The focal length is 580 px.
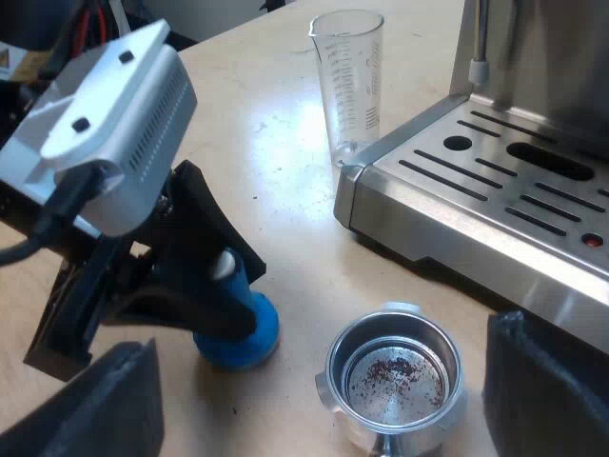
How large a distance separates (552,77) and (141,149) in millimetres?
284

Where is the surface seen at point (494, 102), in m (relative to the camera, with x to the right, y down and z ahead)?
(0.130, -0.098, 0.419)

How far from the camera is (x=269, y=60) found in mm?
656

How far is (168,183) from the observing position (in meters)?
0.29

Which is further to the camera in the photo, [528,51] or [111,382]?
[528,51]

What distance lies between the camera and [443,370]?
262 mm

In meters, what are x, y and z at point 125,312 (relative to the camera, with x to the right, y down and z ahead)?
(-0.088, 0.034, 0.272)

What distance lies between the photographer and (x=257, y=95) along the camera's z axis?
59.6 centimetres

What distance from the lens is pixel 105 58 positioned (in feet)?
0.73

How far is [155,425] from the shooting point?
0.10 meters

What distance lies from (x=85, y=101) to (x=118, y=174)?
3.3cm

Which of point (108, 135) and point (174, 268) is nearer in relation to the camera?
point (108, 135)

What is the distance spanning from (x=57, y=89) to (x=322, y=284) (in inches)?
7.99

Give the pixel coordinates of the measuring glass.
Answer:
(348, 86)

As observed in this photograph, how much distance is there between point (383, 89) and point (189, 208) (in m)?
0.33

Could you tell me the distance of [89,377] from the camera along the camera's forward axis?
0.09m

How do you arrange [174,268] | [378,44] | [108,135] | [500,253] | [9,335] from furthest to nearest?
[378,44] > [9,335] > [500,253] > [174,268] > [108,135]

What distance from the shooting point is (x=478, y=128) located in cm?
40.1
